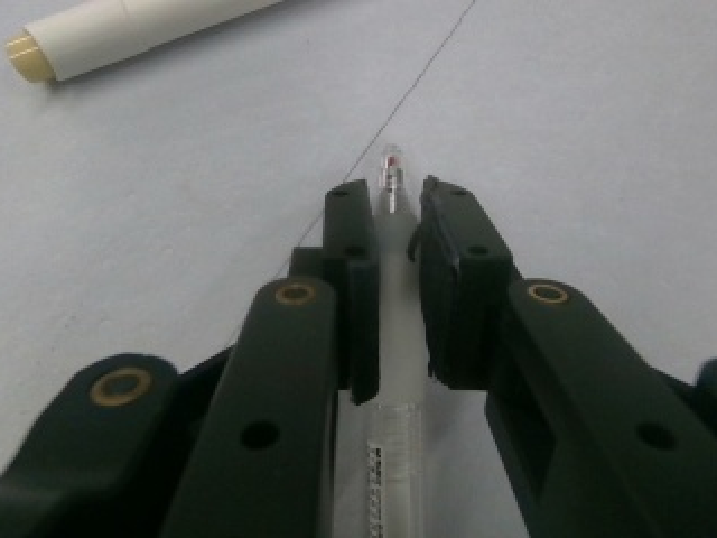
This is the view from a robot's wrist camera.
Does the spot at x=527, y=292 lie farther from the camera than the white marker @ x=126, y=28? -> No
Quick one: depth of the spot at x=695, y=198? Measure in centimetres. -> 10.9 centimetres
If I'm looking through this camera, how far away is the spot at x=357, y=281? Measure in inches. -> 3.2 inches
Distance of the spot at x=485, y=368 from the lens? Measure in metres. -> 0.088 metres
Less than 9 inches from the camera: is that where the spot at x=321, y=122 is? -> Yes
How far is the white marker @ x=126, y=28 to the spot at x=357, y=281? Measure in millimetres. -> 82 millimetres
